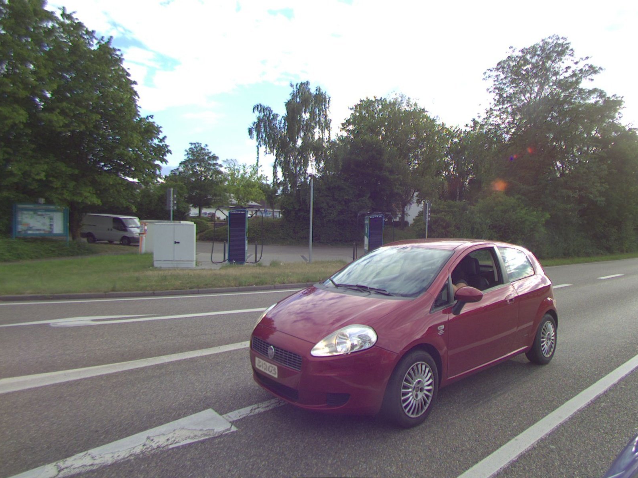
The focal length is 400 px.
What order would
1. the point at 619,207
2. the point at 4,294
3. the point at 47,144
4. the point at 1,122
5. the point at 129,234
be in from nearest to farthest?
the point at 4,294 < the point at 1,122 < the point at 47,144 < the point at 129,234 < the point at 619,207

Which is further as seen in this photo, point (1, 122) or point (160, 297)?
point (1, 122)

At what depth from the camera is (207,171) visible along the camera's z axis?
45.6 m

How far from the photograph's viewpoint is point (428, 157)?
4278 cm

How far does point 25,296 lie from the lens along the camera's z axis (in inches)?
344

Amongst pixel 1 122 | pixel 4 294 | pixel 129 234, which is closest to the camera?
pixel 4 294

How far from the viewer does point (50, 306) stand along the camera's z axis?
8.01 meters

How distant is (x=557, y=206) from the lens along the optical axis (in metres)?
33.1

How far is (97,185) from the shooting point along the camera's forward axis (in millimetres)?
22349

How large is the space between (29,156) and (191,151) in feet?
87.0

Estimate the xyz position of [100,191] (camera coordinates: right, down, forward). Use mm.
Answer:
(-12421, -2625, 23020)

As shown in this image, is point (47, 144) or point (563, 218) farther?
point (563, 218)

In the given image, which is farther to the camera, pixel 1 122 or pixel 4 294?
pixel 1 122

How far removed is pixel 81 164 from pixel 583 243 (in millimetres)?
36961

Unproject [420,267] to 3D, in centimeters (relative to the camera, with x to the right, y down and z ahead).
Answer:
(127, 34, 488)

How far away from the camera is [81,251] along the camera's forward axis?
67.1ft

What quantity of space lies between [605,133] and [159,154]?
119ft

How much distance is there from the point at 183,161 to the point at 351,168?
21.6 metres

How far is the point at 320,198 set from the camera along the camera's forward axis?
3431 cm

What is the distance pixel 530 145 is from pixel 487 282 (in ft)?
101

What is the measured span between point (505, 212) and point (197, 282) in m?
22.7

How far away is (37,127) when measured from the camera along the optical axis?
809 inches

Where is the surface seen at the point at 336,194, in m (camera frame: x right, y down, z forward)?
(1.65, -3.93, 35.79)
